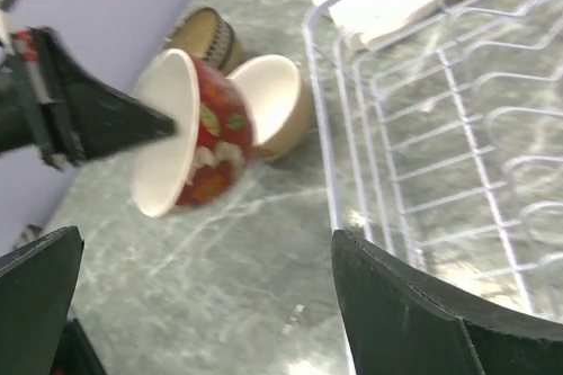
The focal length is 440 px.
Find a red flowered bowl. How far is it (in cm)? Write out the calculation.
Position in the image: (212, 101)
Endpoints: (191, 208), (196, 59)
Span in pixels = √((196 − 191)² + (208 − 59)²) = 149 px
True span ≈ 9.4 cm
Distance = focal length × true span ÷ span in pixels = 440 × 9.4 ÷ 149 = 27.8 cm
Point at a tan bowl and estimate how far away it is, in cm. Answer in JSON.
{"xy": [269, 80], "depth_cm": 48.2}
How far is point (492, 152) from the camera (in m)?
0.34
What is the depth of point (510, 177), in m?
0.30
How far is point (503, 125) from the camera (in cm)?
34.2
